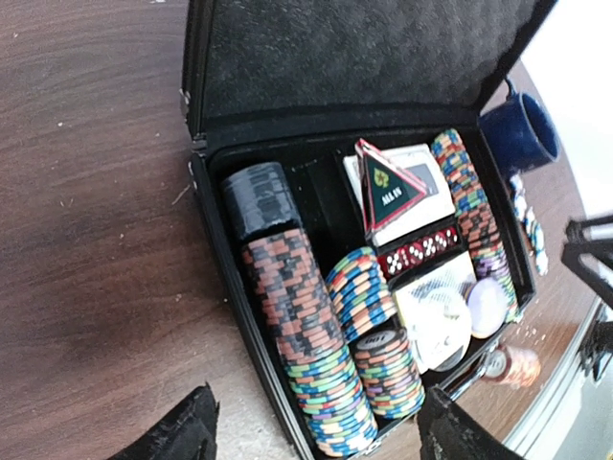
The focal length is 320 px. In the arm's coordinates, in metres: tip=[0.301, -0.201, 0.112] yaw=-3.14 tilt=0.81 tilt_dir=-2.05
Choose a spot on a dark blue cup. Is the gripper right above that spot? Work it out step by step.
Dark blue cup: at (520, 133)
Going straight down, the gripper lands at: (251, 372)
Gap right in the picture ≈ 0.246 m
Gap up in the picture ≈ 0.209 m
Picture right, in the arm's axes = (cos(yaw), sin(yaw)) = (cos(-3.14), sin(-3.14)) = (-1.000, -0.002)
Picture up, in the arm's axes = (-sin(yaw), cos(yaw)) = (0.002, -1.000)
Move = gap right * picture right + gap up * picture up = 0.246 * (-1.000, -0.002) + 0.209 * (0.002, -1.000) = (-0.246, -0.209) m
Goal = tip + move = (0.301, -0.201) + (-0.246, -0.209) = (0.055, -0.410) m
Length of the move = sqrt((-0.246)^2 + (-0.209)^2) = 0.323 m
Lined up (within 0.02 m)? 0.323 >= 0.02, so no
